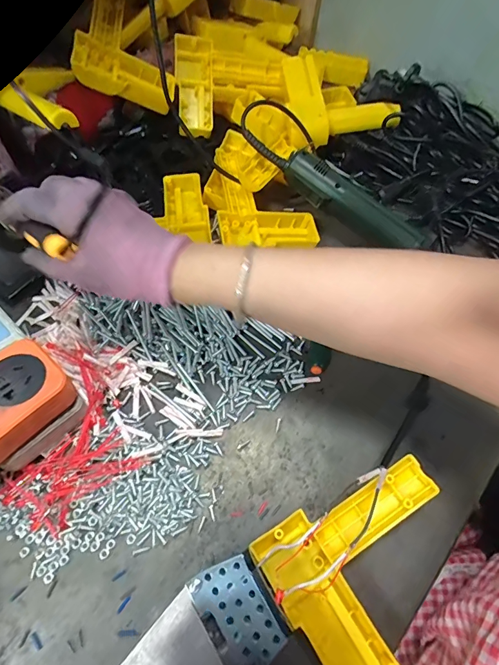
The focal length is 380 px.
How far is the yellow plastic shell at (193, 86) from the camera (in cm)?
50.3
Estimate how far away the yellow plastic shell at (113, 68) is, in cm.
46.1
